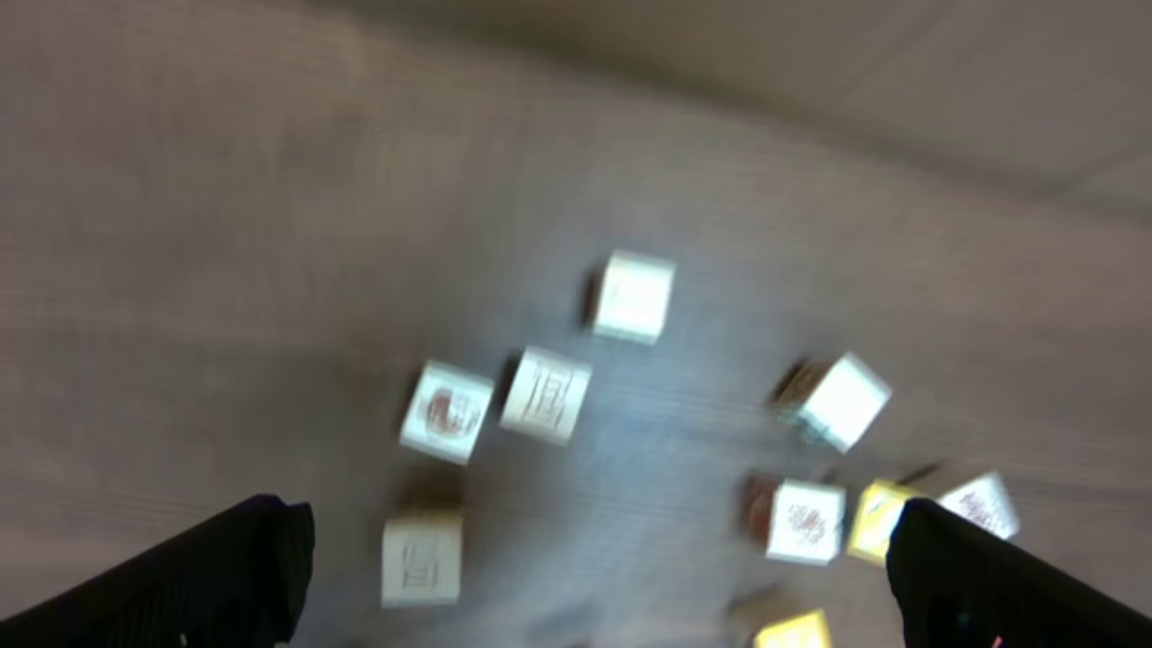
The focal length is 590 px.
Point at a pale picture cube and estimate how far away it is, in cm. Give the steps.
Location: (549, 384)
Edges: (533, 435), (559, 356)
Size in pixels = √((559 - 533)² + (435 - 356)²) = 83 px
Physical size ≈ 3.5 cm
Distance from the camera = focal length · physical size / size in pixels = 590 · 3.5 / 83 = 24.9 cm
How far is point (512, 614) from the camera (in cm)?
26.4
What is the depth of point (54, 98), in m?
0.261
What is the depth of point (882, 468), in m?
0.296
